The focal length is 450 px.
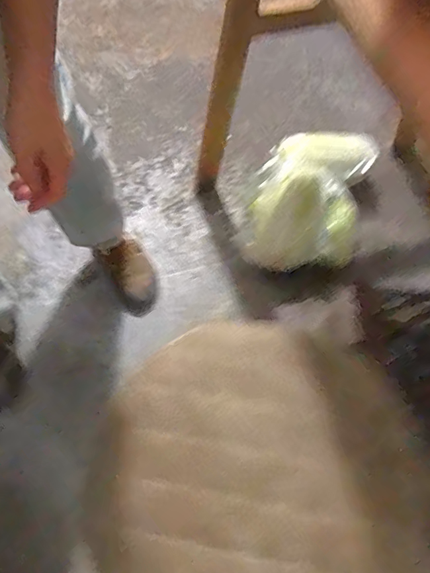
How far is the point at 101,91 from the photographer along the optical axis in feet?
4.42

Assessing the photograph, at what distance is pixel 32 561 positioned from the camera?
2.591ft

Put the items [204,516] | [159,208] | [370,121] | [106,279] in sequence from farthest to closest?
[370,121]
[159,208]
[106,279]
[204,516]

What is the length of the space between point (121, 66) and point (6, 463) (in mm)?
1162

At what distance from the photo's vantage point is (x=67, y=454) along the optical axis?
870 millimetres

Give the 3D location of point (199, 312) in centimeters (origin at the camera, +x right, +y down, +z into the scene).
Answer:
(-3.3, 5.6, 96.9)

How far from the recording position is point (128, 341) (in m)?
0.96

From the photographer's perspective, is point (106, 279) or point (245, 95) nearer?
point (106, 279)

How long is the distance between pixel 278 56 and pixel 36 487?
52.71 inches

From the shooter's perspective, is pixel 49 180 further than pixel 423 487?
No

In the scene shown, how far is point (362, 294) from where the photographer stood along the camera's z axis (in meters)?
0.90

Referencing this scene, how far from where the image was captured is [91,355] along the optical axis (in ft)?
3.12

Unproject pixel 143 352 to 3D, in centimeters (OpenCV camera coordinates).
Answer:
(-15.0, 13.9, 94.2)

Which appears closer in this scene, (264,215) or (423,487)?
(423,487)

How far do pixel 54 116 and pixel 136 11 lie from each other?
4.367 ft

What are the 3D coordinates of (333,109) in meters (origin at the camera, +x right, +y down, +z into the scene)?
(0.352, -0.527, 1.346)

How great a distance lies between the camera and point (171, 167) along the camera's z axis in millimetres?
1177

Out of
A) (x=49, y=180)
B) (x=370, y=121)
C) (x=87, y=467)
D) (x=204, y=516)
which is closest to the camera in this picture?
(x=204, y=516)

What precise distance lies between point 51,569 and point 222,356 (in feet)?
2.05

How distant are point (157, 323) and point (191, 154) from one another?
481mm

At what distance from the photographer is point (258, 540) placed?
1.192ft

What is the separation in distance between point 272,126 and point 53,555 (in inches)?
45.32

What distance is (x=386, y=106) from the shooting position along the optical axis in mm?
1246
